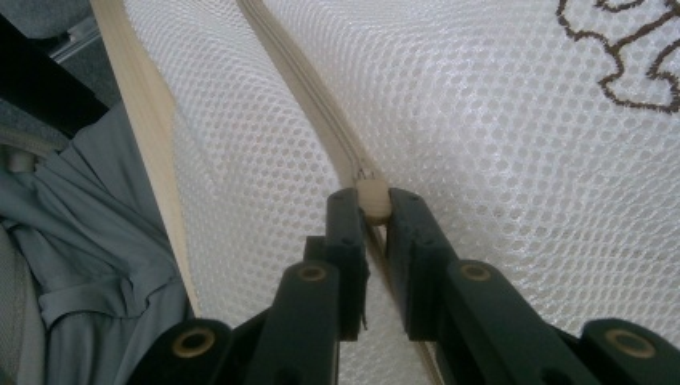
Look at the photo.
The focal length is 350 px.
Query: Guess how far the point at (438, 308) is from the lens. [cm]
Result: 7.5 cm
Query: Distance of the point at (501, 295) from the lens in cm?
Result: 6.2 cm
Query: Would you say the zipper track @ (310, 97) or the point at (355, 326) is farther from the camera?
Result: The zipper track @ (310, 97)
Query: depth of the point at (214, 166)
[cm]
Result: 13.2 cm
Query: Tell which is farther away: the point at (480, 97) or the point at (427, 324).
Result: The point at (480, 97)
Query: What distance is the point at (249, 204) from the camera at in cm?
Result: 11.7 cm
